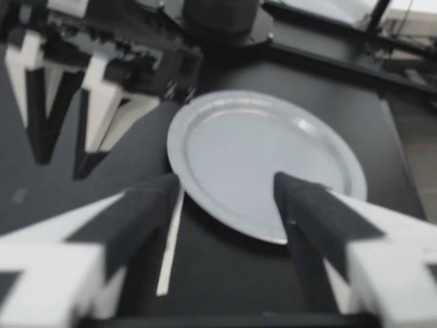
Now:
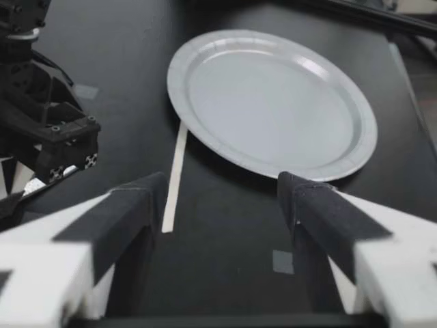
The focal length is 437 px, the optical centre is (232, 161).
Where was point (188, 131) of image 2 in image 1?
[185, 193]
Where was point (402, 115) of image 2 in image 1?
[391, 174]
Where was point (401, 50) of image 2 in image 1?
[392, 108]
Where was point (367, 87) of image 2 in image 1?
[358, 145]
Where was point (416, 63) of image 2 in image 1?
[406, 120]
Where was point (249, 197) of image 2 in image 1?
[242, 258]
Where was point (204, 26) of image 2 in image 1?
[204, 86]
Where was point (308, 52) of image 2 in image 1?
[302, 111]
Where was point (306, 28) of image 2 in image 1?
[301, 86]
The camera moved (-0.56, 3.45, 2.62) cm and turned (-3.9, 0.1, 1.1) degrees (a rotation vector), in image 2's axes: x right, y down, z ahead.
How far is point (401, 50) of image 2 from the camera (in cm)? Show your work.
Same point in image 1: (392, 108)
Lens distortion: small
Without the rotation = (392, 108) rotated by (3.9, -0.1, -1.1) degrees = (392, 74)
Shift in y = 74 - 50 = 24 px
Pixels from centre = 74 - 161 = -87 px
Depth = (focal length * move down - pixels from centre * move ahead) / shift = (437 * 3.45 - (-87) * 2.62) / 24 = (1507.65 - (-227.94)) / 24 = 1735.59 / 24 = 72.3 cm
